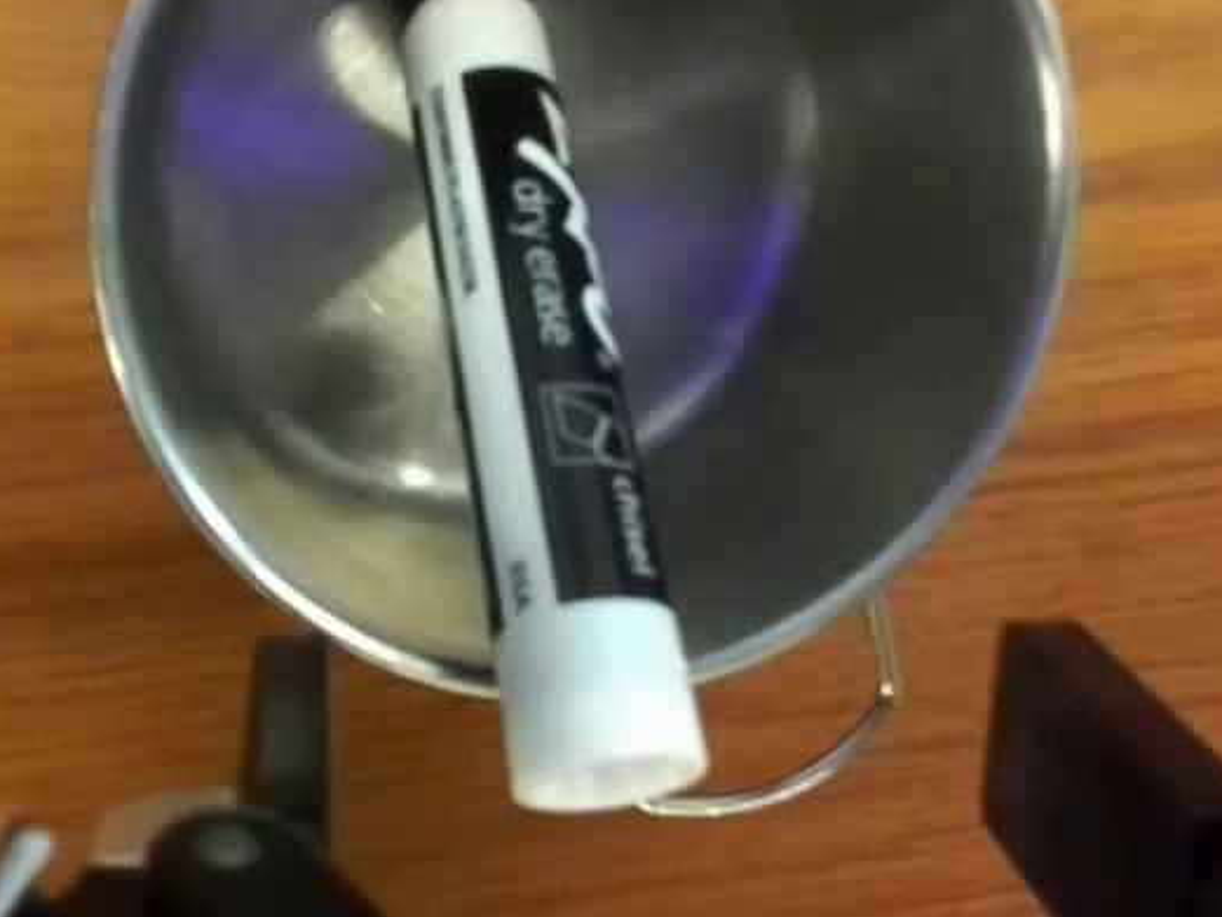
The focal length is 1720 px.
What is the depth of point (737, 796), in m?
0.259
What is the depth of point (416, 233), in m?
0.226
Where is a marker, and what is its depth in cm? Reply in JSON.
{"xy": [540, 315], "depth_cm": 14.2}
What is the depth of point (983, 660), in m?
0.258
